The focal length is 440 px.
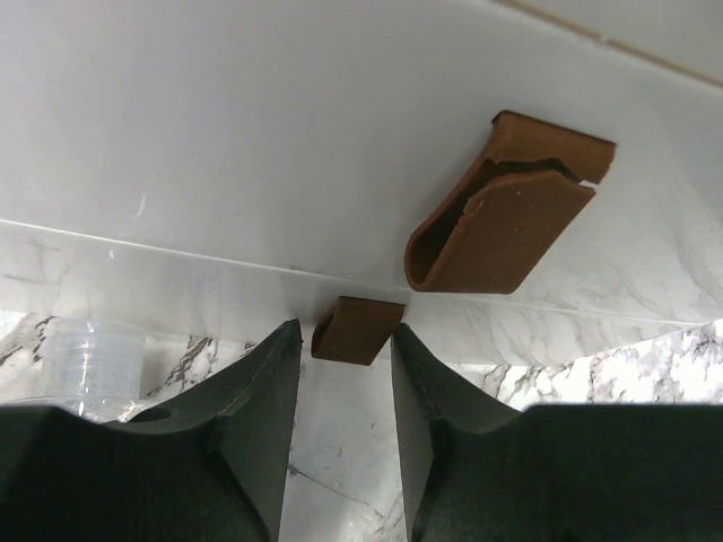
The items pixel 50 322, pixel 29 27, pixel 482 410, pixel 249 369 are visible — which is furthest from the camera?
pixel 50 322

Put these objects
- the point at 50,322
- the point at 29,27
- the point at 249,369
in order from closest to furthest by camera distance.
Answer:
1. the point at 29,27
2. the point at 249,369
3. the point at 50,322

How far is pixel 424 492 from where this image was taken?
72mm

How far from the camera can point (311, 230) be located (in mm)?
87

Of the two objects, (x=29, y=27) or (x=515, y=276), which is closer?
(x=29, y=27)

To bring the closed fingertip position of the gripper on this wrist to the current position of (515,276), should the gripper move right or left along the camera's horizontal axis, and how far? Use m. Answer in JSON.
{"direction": "right", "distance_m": 0.033}

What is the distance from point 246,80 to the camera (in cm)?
5.4

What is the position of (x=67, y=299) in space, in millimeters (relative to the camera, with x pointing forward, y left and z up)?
(135, 92, -7)

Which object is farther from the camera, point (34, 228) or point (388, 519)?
point (388, 519)

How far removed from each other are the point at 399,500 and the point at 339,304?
0.097 metres

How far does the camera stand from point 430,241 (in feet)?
0.258

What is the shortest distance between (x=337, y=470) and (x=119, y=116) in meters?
0.146

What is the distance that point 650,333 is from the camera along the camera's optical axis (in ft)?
0.510

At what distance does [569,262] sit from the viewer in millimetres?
99

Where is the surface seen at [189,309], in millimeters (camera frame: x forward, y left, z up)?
(136, 54, -10)

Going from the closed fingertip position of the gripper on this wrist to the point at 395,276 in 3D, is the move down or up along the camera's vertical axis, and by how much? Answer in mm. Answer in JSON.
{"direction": "up", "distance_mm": 19}

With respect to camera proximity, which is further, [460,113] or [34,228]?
[34,228]

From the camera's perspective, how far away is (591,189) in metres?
0.065

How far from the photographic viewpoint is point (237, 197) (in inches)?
3.04

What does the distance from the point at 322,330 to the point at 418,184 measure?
0.080 m

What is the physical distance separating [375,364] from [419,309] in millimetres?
64

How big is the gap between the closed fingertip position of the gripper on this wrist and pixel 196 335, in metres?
0.058

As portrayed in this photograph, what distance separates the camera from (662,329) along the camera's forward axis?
151 mm

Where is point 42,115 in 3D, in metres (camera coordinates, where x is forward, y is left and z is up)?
(0.062, 0.046, 0.023)

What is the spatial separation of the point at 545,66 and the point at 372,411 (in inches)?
5.97

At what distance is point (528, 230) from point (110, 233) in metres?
0.082

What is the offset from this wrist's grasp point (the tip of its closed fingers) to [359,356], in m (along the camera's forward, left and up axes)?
(0.003, -0.005, -0.008)
